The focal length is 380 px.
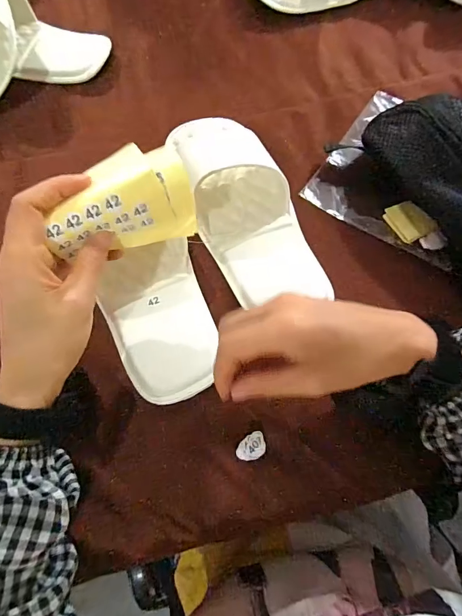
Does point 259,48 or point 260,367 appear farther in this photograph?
point 259,48

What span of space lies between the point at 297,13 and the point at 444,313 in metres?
0.424

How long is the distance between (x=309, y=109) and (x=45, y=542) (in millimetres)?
486

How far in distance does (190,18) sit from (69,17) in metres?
0.159

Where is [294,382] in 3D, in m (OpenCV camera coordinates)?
(0.043, 0.050, 0.255)

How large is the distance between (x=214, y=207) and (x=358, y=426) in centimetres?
27.2

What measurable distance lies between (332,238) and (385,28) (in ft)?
1.067

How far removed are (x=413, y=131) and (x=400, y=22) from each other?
0.771ft

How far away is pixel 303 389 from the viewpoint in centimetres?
25.5

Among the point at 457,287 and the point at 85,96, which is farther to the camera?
the point at 85,96

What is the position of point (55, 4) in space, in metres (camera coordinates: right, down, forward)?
(-0.233, -0.404, 0.501)

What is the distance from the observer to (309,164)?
1.343 feet

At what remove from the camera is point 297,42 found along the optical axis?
0.479 m

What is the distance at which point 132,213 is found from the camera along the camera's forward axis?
10.23 inches

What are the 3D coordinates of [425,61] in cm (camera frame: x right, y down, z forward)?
(24.1, -30.5, 46.7)

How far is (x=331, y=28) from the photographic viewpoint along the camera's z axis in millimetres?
489

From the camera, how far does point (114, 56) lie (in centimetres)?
47.1

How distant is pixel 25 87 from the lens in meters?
0.444

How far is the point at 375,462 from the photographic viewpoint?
0.387 m

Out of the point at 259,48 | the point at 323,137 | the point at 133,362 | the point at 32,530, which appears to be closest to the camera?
the point at 32,530

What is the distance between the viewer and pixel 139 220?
0.267m

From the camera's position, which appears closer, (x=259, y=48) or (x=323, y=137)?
(x=323, y=137)

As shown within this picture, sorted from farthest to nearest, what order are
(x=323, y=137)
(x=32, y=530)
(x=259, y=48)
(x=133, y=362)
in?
(x=259, y=48) → (x=323, y=137) → (x=133, y=362) → (x=32, y=530)
